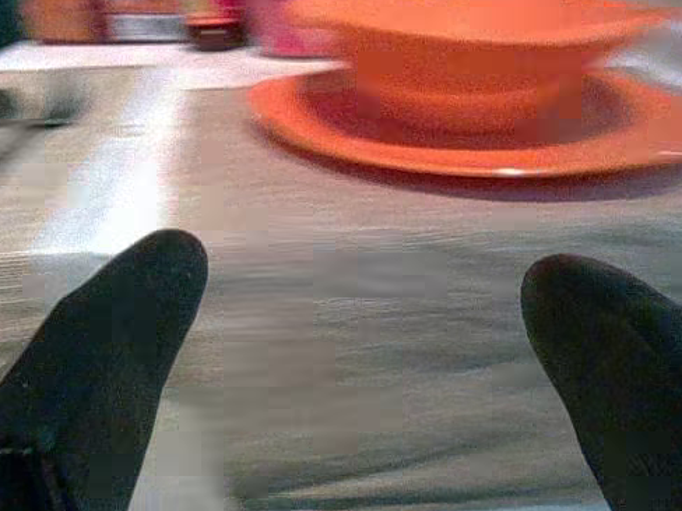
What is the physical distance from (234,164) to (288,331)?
92 millimetres

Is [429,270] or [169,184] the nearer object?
[429,270]

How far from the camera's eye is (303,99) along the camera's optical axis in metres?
0.312

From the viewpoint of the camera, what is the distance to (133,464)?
7.8cm

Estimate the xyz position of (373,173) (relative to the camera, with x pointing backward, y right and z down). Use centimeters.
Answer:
(-24.8, 1.4, -3.6)

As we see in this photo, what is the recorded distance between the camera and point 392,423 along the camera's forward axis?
0.256 metres

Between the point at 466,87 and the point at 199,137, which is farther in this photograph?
the point at 199,137

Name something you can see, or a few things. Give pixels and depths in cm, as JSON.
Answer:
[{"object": "plate", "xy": [482, 140], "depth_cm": 26.7}]

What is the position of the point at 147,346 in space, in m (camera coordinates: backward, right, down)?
(-0.080, -0.028, 0.013)

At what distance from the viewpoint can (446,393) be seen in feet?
0.826

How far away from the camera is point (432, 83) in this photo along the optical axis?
242 mm

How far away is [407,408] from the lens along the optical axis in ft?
0.826

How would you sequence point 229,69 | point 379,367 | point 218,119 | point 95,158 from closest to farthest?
1. point 379,367
2. point 95,158
3. point 218,119
4. point 229,69

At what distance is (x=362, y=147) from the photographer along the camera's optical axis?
25.5cm

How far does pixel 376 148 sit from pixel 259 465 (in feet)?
0.501

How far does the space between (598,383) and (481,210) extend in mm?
144

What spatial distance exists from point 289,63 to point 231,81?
0.242 ft

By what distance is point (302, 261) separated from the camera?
205 mm
